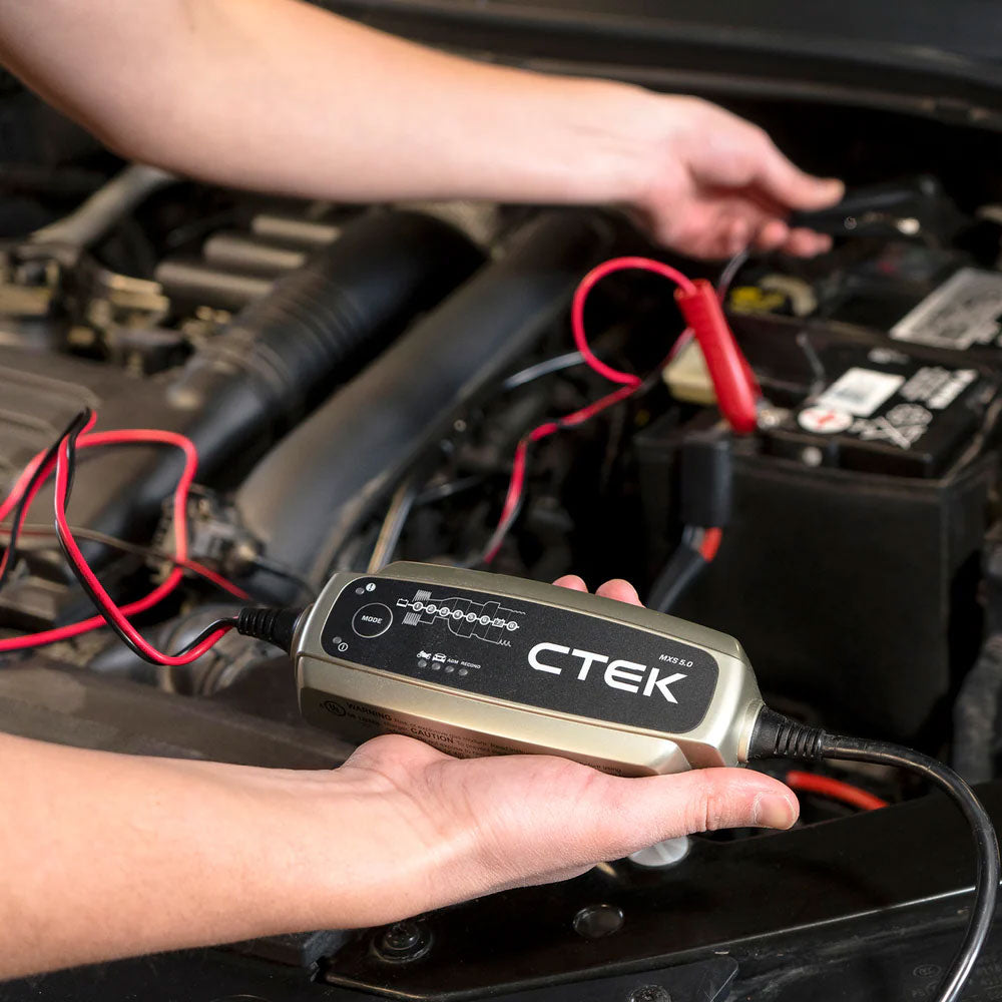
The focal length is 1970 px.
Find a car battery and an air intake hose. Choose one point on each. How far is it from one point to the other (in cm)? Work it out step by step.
Car battery: pixel (885, 414), depth ≈ 122.9 cm
Air intake hose: pixel (414, 394), depth ≈ 136.2 cm
Offset across the image ≈ 30.1 cm
Depth offset = 136.2 - 122.9 = 13.3 cm
Total distance = √(offset across the image² + depth offset²) = √(30.1² + 13.3²) = 32.9 cm
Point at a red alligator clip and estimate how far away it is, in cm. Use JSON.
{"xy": [721, 355], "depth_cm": 125.8}
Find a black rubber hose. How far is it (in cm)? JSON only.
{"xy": [266, 367], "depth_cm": 140.5}
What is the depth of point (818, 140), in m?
1.518
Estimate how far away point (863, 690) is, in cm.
124.2
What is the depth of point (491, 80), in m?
1.372
